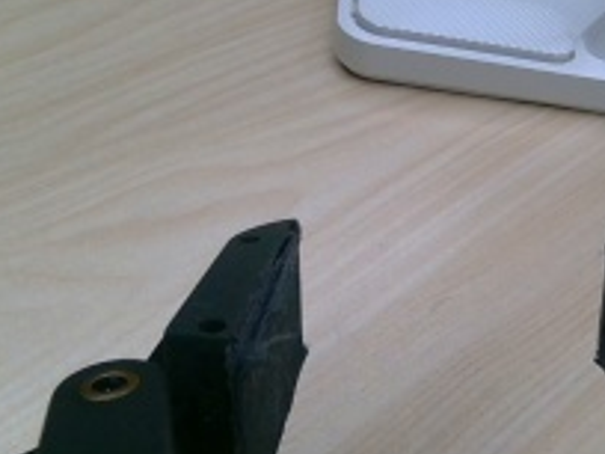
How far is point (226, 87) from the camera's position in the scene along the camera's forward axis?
0.245 m

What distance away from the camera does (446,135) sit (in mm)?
235

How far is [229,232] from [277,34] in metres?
0.108

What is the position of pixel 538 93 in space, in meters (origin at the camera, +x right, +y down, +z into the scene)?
(0.093, -0.053, 0.243)

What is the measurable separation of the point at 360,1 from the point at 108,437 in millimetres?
218

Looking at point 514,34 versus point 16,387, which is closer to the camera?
point 16,387

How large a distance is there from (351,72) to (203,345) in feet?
0.656

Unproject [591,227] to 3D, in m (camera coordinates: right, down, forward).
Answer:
(0.099, 0.000, 0.209)

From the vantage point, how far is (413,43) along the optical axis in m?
0.240

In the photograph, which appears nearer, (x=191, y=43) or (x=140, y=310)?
(x=140, y=310)

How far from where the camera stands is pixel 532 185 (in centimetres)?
22.0

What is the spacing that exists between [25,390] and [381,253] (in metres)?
0.100

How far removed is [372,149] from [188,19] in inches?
3.95

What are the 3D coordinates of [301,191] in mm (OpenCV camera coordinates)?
(0, -11, 212)

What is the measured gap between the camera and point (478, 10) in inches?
9.96

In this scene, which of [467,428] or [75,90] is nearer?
[467,428]

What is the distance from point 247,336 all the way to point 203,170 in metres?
0.145

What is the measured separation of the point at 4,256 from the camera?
0.190 m

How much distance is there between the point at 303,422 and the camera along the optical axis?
0.160 metres

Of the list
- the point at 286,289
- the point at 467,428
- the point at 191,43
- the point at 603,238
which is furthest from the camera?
the point at 191,43

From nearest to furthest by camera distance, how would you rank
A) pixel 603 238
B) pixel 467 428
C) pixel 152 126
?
pixel 467 428 → pixel 603 238 → pixel 152 126

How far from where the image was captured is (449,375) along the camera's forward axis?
0.170 metres

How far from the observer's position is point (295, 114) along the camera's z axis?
238 millimetres
